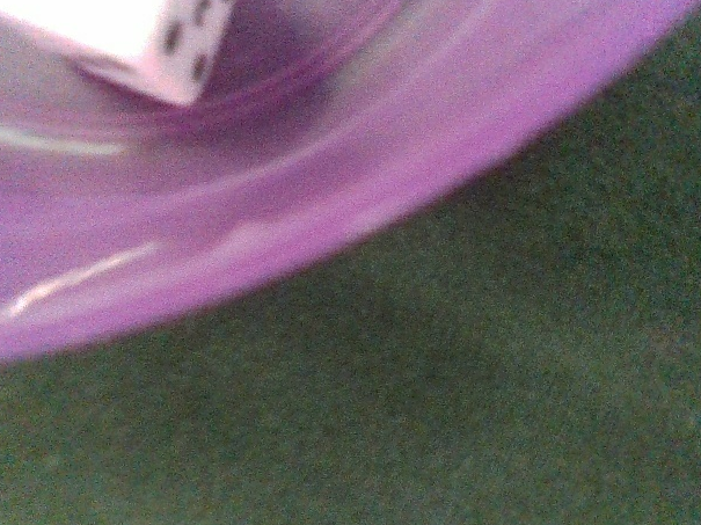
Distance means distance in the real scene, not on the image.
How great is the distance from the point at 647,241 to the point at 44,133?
6.2 cm

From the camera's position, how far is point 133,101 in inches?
2.80

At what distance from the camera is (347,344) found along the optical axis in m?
0.074

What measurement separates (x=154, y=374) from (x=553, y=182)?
0.046 metres

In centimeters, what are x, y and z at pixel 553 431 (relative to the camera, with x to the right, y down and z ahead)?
(2.1, 1.8, 7.4)

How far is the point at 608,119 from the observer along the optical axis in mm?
74

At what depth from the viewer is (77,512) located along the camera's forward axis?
75mm

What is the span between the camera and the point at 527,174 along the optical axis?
74mm

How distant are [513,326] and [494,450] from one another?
0.013 meters

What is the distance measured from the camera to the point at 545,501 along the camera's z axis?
74 millimetres

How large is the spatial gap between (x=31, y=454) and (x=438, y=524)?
1.71 inches

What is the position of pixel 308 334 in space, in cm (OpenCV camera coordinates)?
(-0.4, 0.8, 7.4)

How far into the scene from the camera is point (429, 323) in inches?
2.92

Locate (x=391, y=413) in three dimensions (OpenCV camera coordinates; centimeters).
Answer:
(0.4, 1.6, 7.4)

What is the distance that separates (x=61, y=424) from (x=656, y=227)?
0.215ft

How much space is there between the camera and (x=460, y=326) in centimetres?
7.4

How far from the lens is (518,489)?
7.4 centimetres
